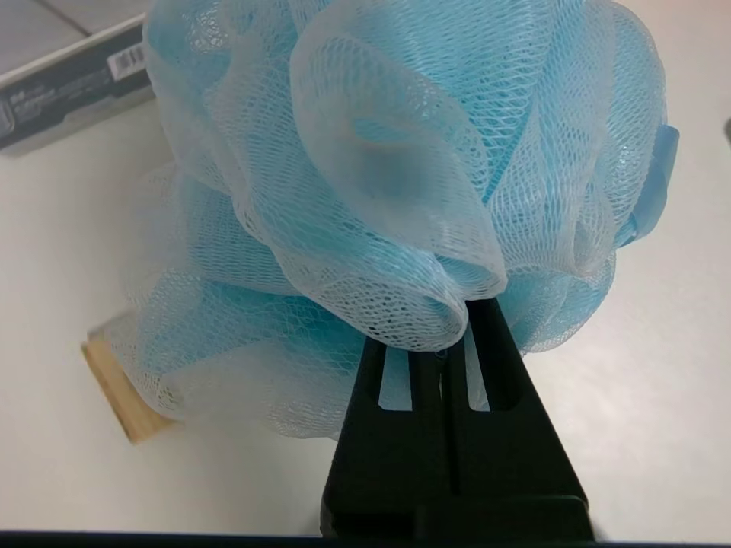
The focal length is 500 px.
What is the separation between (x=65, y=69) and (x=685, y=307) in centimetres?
36.0

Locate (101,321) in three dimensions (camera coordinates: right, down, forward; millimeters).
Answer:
(-151, 27, 287)

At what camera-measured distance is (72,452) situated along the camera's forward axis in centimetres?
28.9

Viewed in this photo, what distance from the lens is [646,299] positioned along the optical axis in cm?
25.6

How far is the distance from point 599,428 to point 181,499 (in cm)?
23.5

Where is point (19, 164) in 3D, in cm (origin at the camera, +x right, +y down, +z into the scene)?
(-20.2, -6.4, 29.4)

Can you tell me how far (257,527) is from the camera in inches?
10.90

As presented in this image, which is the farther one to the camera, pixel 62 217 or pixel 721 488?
pixel 62 217

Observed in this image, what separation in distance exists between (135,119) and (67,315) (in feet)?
0.392

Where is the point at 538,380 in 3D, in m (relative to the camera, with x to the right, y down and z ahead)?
(0.093, 0.057, 0.262)

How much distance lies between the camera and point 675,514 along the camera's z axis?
0.254m

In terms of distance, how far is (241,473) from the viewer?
27.8 cm

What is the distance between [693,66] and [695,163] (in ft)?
0.169

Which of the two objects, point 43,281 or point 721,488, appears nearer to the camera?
point 721,488

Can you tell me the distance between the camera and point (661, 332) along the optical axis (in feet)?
0.838

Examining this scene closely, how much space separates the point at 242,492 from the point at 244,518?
15mm

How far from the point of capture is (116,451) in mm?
286

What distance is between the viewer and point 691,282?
0.254 meters

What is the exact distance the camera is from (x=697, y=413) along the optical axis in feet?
0.830

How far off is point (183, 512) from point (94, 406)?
80 mm
